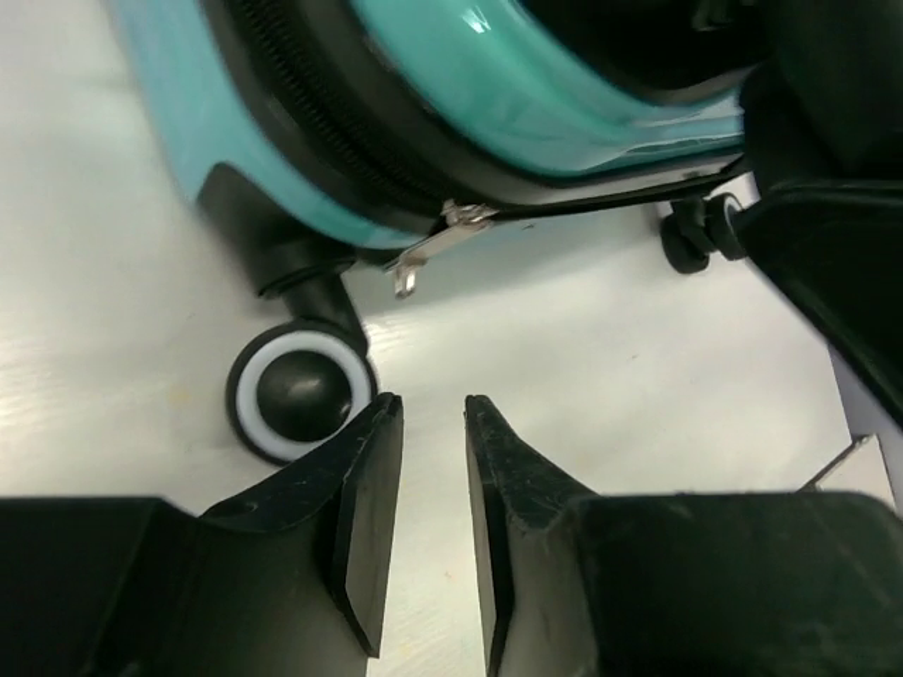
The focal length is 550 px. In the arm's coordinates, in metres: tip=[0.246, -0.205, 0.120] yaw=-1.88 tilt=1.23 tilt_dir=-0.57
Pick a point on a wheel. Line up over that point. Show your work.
Wheel: pixel (299, 381)
Where the gripper would land: (285, 439)
Error right in the image ≈ -0.012 m (as if seen from straight overhead; perspective puts the point's pixel right of the landing spot)
Error up in the image ≈ 0.017 m
Image right, in the arm's axes = (cos(yaw), sin(yaw)) = (cos(-1.88), sin(-1.88)) = (-0.304, -0.953)
Image up, in the arm's axes = (-sin(yaw), cos(yaw)) = (0.953, -0.304)
Move = error right × image right + error up × image up = -0.012 × (-0.304, -0.953) + 0.017 × (0.953, -0.304) = (0.020, 0.006) m
Target = tip + move = (0.246, -0.205) + (0.020, 0.006) = (0.266, -0.199) m
Distance to move = √(0.020² + 0.006²) = 0.021 m
Lined up to begin with (within 0.02 m)? 0.021 ≥ 0.02, so no
